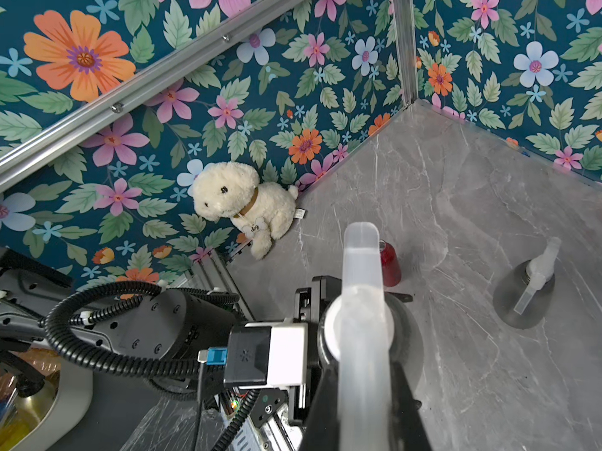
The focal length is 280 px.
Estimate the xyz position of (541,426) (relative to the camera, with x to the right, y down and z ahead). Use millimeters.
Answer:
(357, 282, 369)

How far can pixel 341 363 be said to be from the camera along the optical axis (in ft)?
0.274

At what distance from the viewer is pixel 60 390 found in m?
0.664

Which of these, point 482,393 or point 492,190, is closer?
point 482,393

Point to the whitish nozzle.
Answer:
[361,322]

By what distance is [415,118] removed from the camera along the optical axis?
780 millimetres

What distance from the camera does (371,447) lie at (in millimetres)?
62

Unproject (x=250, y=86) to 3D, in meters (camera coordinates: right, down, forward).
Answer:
(-0.099, -0.277, 0.629)

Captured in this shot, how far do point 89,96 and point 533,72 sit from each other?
2.627ft

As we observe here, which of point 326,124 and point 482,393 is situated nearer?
point 482,393

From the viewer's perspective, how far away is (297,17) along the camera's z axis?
594 millimetres

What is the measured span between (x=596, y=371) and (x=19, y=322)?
2.456ft

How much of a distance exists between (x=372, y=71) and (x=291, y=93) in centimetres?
25.3

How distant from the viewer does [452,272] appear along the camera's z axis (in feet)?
1.735

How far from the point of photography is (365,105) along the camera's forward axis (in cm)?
80.1

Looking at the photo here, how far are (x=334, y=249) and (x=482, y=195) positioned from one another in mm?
361

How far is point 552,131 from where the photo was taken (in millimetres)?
519

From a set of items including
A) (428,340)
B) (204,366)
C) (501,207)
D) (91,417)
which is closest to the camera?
(204,366)
